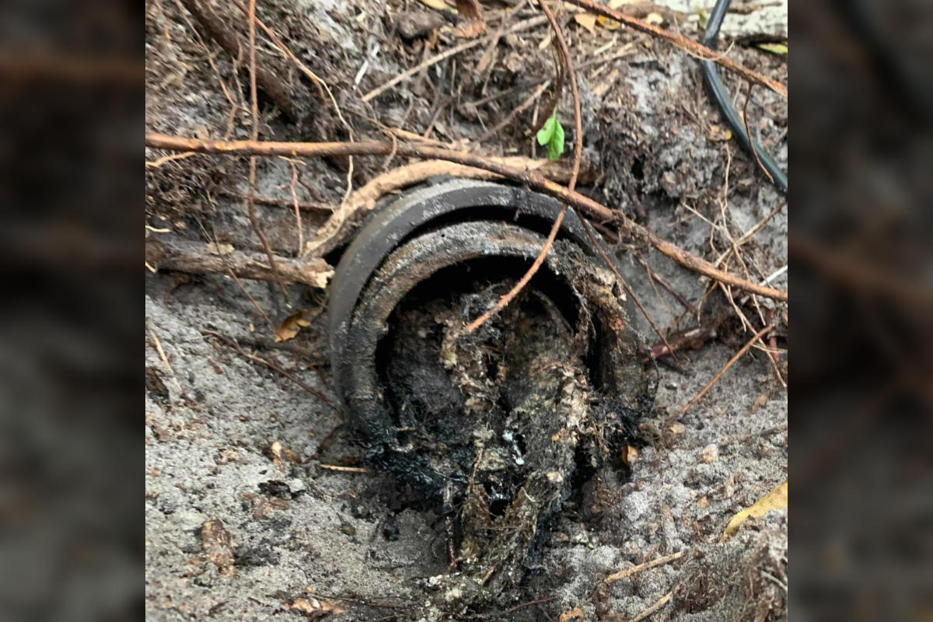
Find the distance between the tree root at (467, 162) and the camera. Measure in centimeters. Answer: 36.3 cm
